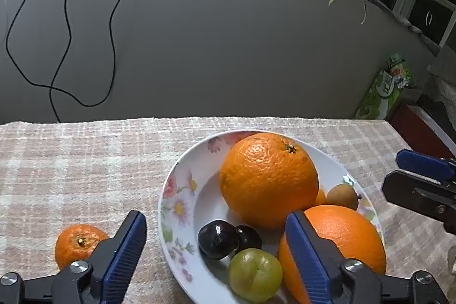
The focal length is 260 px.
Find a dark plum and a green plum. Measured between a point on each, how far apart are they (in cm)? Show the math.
Dark plum: at (217, 240), depth ~ 14.9 cm
Green plum: at (255, 274), depth ~ 13.2 cm
Gap in the image plane ~ 2.6 cm
Depth gap = 14.9 - 13.2 = 1.7 cm
Straight-line distance = sqrt(gap in the image plane**2 + depth gap**2) = sqrt(2.6**2 + 1.7**2) = 3.1 cm
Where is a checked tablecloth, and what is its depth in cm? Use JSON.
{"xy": [11, 171], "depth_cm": 17.4}
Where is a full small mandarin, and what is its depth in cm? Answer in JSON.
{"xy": [76, 244], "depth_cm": 12.4}
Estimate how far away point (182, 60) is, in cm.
52.6
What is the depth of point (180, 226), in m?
0.157
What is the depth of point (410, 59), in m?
0.748
